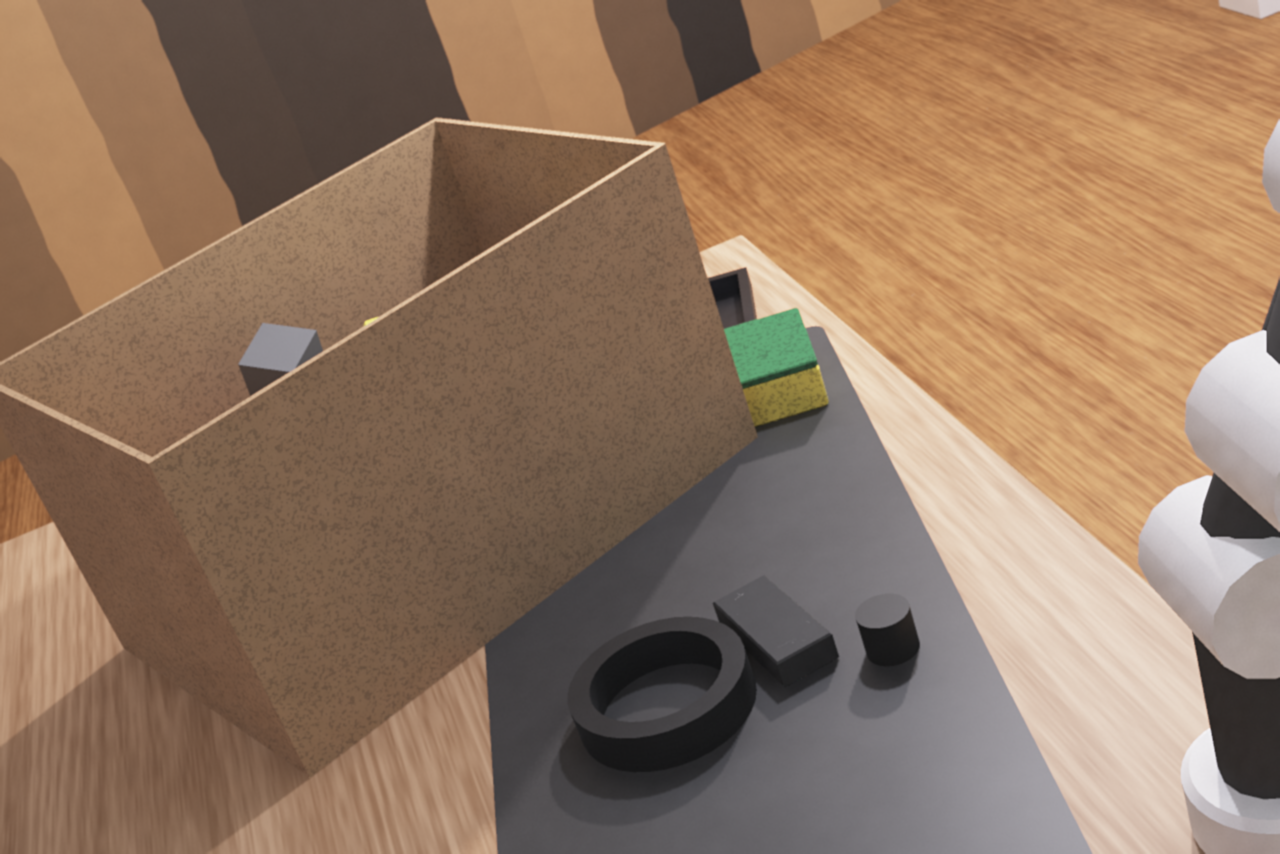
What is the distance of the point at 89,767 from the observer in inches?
42.85

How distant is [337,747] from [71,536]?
0.836ft

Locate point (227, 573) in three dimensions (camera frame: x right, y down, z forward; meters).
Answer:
(-0.224, 0.080, 0.948)

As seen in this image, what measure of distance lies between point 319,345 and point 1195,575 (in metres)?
0.664

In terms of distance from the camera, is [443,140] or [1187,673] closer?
[1187,673]

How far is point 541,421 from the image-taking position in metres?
1.067

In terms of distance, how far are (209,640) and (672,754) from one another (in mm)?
288

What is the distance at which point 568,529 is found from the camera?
1097mm

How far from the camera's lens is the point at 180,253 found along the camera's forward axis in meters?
3.525

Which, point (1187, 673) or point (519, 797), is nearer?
point (1187, 673)

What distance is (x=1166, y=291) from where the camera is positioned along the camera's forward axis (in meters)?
2.651

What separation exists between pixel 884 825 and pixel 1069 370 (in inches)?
70.81

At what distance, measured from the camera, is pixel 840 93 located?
3820 mm

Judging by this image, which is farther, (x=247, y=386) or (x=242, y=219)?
(x=242, y=219)

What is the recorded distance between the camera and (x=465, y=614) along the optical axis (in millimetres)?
1058

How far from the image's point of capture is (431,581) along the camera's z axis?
1.037 meters

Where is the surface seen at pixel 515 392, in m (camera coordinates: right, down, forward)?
(-0.075, -0.021, 1.050)
